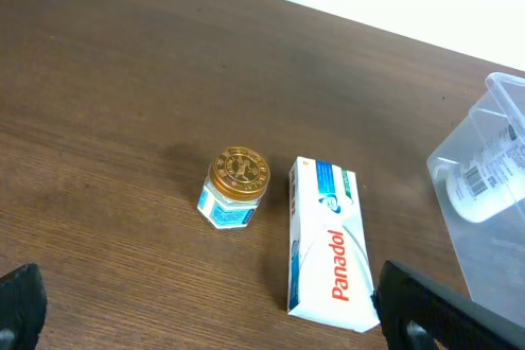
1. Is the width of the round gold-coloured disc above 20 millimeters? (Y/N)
Y
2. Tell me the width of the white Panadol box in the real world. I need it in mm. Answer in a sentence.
The width across the white Panadol box works out to 50 millimeters.
